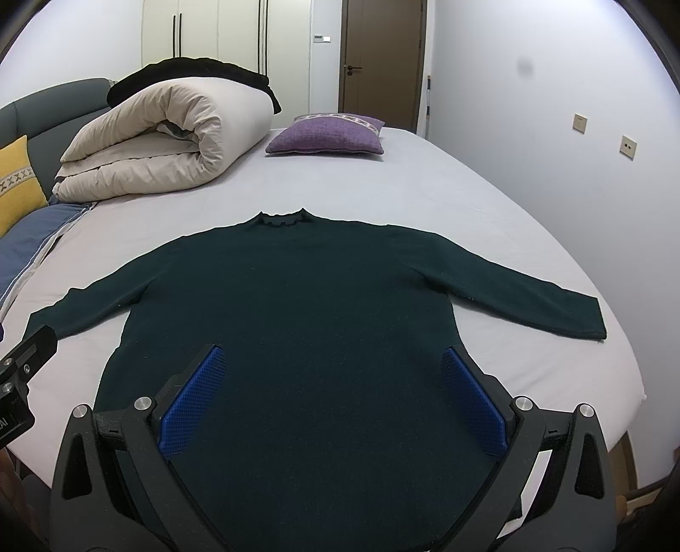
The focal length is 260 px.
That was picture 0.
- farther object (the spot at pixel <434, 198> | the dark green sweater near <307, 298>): the spot at pixel <434, 198>
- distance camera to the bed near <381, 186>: 73.4 centimeters
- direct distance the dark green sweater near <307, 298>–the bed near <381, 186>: 48.5 centimeters
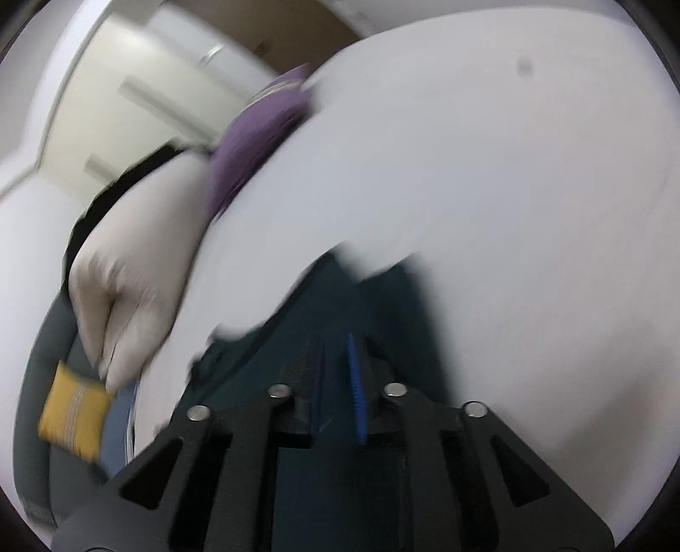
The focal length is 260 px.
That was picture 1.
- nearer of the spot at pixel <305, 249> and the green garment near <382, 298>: the green garment near <382, 298>
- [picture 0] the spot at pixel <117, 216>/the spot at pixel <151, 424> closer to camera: the spot at pixel <151, 424>
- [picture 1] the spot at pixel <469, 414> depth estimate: 6.3 centimeters
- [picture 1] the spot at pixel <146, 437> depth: 47.3 centimeters
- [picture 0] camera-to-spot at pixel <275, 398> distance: 28.1 centimeters
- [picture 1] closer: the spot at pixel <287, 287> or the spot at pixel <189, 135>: the spot at pixel <287, 287>
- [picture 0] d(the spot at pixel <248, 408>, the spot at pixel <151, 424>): 23.6 centimeters
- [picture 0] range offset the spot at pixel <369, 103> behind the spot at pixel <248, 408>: 216.8 centimeters
